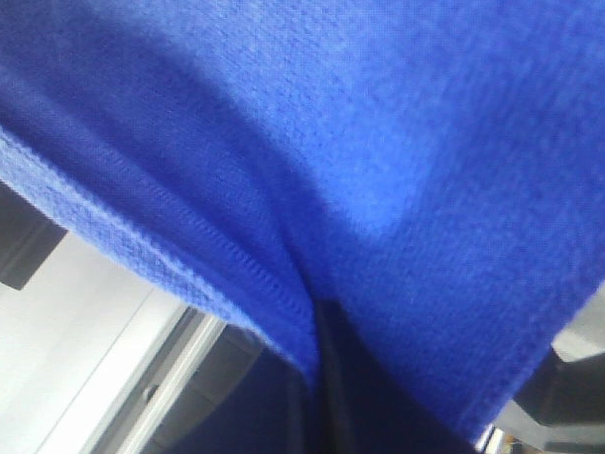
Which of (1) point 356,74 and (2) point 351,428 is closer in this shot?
(2) point 351,428

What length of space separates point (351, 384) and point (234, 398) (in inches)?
0.75

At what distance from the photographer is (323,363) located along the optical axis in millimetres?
92

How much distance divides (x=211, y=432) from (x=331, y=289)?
0.052 meters

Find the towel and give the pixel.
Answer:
(386,140)

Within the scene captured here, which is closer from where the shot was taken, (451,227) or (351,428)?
(351,428)

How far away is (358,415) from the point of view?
73 millimetres

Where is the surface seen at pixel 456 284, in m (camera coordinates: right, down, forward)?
(0.030, 0.011, 0.098)

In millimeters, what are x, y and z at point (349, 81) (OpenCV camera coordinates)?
(10, -30, 102)

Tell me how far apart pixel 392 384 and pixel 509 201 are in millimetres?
40

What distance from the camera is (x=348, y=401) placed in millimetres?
77

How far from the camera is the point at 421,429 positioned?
7.0cm

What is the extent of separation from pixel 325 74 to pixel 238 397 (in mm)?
66

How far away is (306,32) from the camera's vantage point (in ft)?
0.341

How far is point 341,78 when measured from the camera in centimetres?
10.3

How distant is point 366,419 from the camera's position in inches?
2.84

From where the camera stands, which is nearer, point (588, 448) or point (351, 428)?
point (351, 428)

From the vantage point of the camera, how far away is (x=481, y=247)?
95 mm
